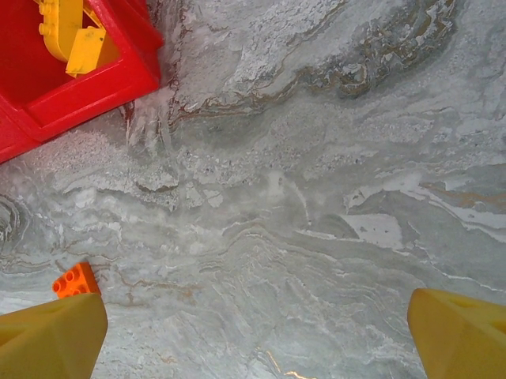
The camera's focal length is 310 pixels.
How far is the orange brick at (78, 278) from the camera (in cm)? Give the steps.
True size ~ 3.2 cm
Opposite edges: (54, 282), (94, 277)
Size in pixels = sqrt((94 - 54)**2 + (282 - 277)**2) = 40 px
Depth = focal length * true size / size in pixels = 310 * 3.2 / 40 = 24.8 cm
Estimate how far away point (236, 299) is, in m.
0.207
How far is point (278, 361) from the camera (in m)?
0.191
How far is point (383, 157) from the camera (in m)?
0.188
